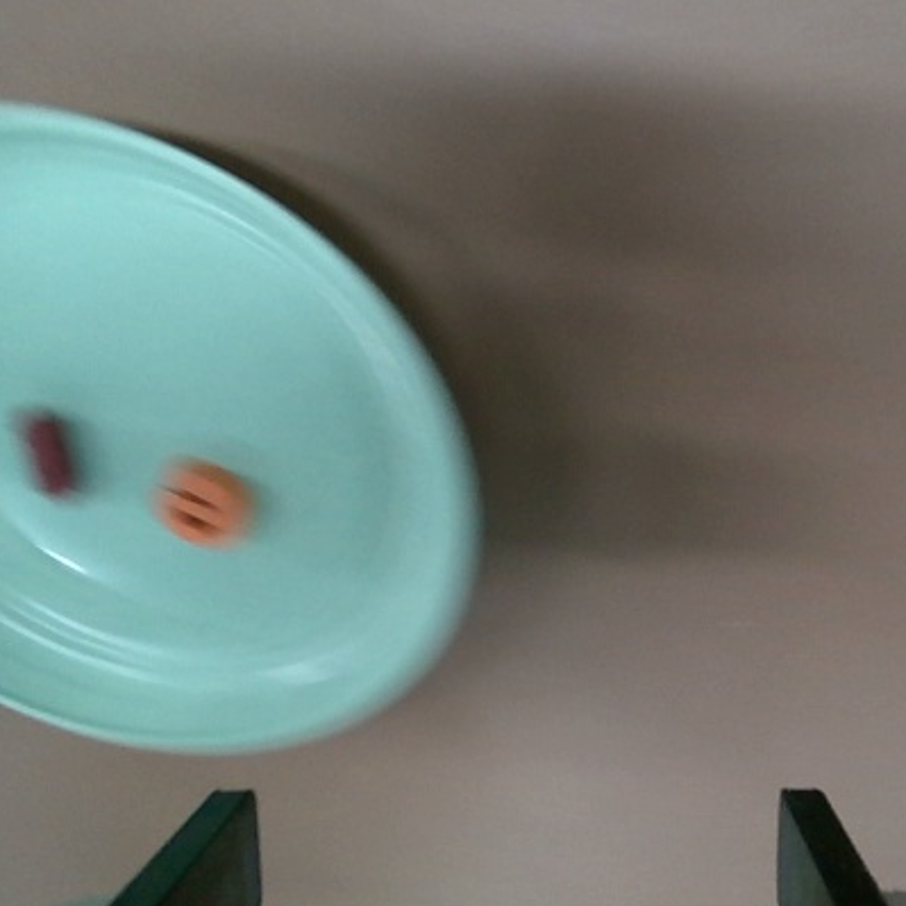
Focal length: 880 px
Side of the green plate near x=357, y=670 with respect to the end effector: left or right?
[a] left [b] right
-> [a] left
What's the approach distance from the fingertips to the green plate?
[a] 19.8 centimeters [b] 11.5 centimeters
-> [b] 11.5 centimeters
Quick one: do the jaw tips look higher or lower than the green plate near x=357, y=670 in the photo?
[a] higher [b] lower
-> [b] lower
